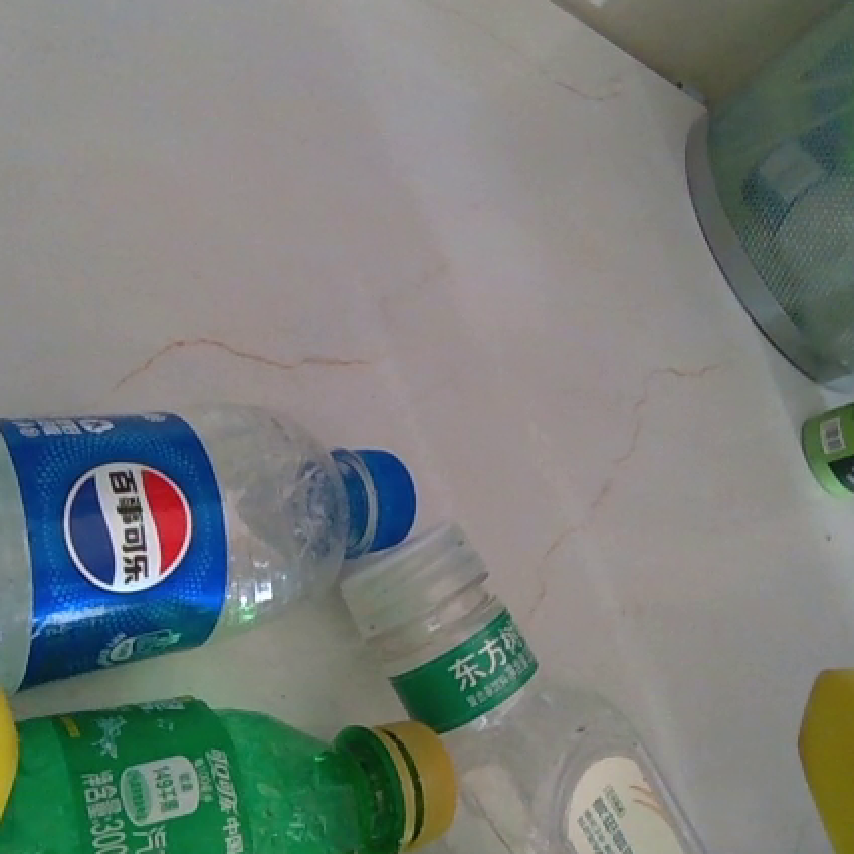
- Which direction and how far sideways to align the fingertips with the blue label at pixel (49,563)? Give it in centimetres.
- Left by 6.6 centimetres
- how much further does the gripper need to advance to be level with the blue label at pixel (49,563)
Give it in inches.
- 2.0 inches
